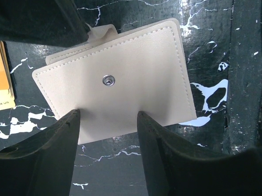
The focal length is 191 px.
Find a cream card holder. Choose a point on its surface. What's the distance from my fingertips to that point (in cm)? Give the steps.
Where the fingertips would meet: pixel (107, 114), depth ≈ 14.9 cm
Cream card holder: pixel (116, 79), depth ≈ 13.5 cm
Forward = object depth - fingertip depth = 13.5 - 14.9 = -1.4 cm
Right of the fingertips ≈ 0.7 cm
Down from the fingertips ≈ -2.7 cm
Distance = √(forward² + right² + down²) = √((-1.4)² + 0.7² + (-2.7)²) = 3.1 cm
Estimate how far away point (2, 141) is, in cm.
19.2
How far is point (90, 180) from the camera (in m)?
0.191
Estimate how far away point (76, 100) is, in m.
0.145
